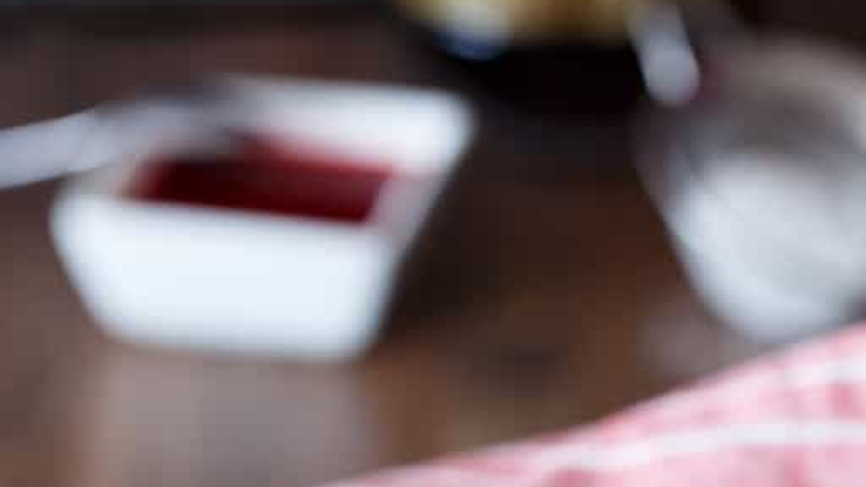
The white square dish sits 73.7 cm from the camera.
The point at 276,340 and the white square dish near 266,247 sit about 2.9 cm from each other.
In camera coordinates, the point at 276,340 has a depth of 76.0 cm.
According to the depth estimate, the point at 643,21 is 82.8 cm from the camera.
